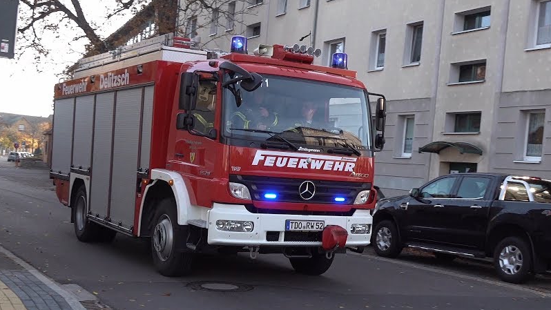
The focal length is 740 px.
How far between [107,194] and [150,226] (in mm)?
1771

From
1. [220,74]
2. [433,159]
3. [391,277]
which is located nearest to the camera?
[220,74]

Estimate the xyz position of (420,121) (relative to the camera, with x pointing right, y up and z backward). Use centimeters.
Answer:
(495, 115, -2566)

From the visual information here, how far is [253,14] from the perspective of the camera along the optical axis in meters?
38.3

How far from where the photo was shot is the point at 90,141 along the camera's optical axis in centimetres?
1296

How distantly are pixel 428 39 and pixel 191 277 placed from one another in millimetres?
17660

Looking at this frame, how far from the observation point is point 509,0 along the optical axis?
22.5 m

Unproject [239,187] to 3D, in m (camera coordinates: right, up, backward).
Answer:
(-0.45, -0.40, -9.05)

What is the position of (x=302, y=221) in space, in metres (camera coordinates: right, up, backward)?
(0.35, -0.85, -9.43)

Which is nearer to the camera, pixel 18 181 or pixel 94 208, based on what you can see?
pixel 94 208

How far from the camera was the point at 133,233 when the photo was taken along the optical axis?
10.7 metres

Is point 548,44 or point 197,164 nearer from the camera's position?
point 197,164

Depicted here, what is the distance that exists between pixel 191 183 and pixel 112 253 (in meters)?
3.42

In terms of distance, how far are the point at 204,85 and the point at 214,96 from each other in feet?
0.72

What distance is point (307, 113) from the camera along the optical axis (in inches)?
381

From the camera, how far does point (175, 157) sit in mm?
10046

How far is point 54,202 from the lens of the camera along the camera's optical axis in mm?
23687

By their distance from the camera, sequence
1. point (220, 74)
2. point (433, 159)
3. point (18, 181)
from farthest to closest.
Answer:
1. point (18, 181)
2. point (433, 159)
3. point (220, 74)

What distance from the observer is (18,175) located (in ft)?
148

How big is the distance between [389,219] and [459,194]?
188 cm

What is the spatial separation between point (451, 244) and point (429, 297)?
4.04 metres

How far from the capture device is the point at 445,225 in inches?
545

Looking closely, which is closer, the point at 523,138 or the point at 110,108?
the point at 110,108
